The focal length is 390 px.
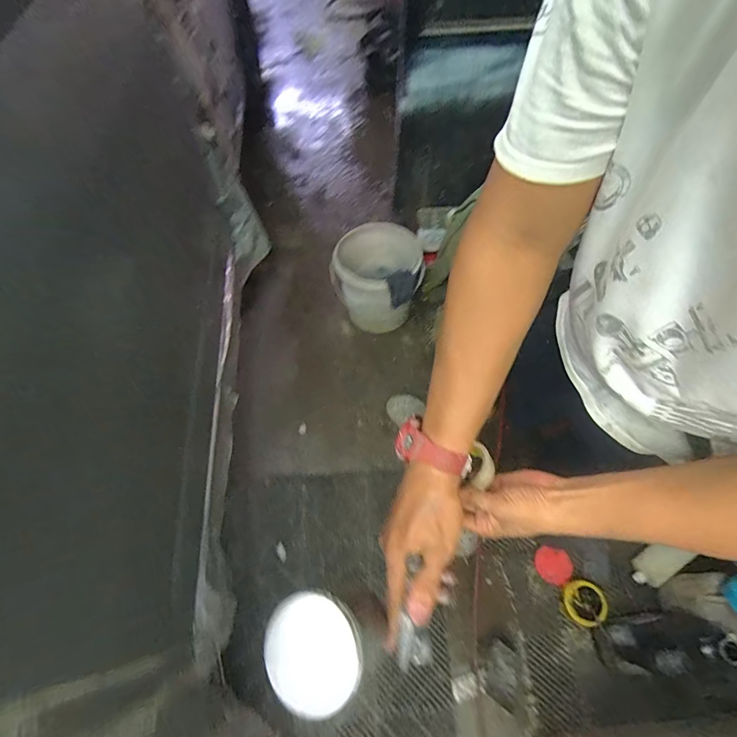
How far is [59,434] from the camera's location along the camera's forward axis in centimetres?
93.2

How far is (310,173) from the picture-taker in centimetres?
188.1

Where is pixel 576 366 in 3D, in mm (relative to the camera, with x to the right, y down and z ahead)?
(288, -2, 541)

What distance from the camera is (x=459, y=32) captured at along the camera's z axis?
2.987 feet

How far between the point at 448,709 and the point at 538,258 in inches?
45.78

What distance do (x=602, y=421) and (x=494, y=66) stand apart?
40.07 inches

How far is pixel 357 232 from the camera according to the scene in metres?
1.37

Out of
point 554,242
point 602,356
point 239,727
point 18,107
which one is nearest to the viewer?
point 554,242

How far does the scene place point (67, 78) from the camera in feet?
2.38

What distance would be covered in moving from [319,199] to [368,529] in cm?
145.6

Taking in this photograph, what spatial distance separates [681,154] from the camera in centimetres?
21.7

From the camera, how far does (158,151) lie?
1.04 meters

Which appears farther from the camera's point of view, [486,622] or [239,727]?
[486,622]

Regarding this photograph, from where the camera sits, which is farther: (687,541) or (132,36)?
(132,36)

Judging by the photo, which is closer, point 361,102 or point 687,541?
point 687,541

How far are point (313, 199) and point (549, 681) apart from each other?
1932mm

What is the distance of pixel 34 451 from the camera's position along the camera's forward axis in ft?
2.94

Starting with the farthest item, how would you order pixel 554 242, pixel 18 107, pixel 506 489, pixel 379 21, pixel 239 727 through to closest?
pixel 379 21, pixel 239 727, pixel 18 107, pixel 506 489, pixel 554 242

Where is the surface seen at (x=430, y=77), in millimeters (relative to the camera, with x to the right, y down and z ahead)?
(171, -800, 1075)

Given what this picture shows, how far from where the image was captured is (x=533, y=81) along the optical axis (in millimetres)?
252

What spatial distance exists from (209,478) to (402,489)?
3.111 feet

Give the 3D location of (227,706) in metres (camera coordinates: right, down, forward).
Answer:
(-0.292, 0.700, 0.811)

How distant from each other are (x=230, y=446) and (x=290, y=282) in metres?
0.74
